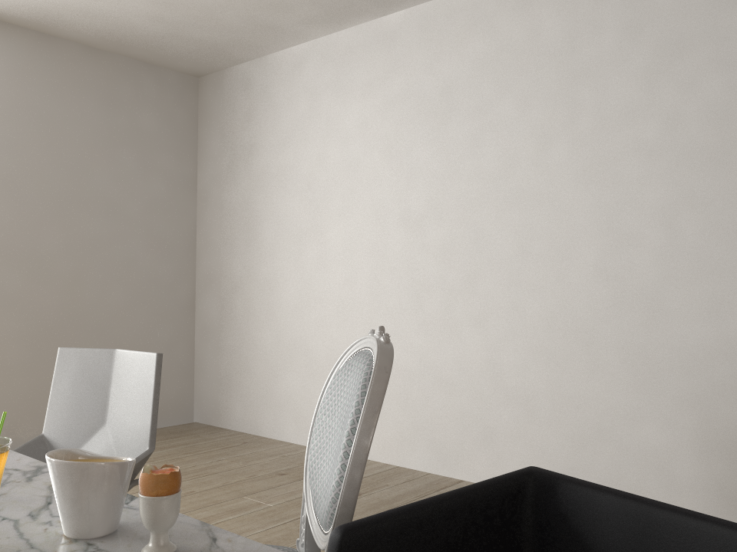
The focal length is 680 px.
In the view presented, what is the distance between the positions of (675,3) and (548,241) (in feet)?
3.48

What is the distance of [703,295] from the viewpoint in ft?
8.49

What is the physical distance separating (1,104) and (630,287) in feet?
11.0

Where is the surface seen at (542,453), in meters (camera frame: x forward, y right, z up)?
(3.00, 0.76, -0.78)

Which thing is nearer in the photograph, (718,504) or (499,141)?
(718,504)

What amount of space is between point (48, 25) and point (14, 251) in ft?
4.20

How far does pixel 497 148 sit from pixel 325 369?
61.6 inches

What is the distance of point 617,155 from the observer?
281 cm

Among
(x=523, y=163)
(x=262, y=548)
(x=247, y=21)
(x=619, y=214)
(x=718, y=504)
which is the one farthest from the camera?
(x=247, y=21)

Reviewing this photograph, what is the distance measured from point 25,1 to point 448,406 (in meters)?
2.97

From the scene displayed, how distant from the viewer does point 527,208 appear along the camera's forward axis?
121 inches

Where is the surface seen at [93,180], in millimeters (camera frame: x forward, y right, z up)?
(4113, -1670, 580)

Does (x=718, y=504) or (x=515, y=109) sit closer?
(x=718, y=504)

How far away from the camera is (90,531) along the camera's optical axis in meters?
0.86

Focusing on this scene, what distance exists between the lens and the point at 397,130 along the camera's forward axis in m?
3.56

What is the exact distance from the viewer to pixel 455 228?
3.31 meters

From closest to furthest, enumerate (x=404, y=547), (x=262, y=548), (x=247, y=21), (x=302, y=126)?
(x=262, y=548), (x=404, y=547), (x=247, y=21), (x=302, y=126)

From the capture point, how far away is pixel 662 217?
2690 millimetres

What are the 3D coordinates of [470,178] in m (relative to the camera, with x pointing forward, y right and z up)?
(3.26, 0.49, 0.47)

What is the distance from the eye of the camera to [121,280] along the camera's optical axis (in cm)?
425

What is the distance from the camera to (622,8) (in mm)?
2808

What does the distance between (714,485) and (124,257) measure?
3.42 meters
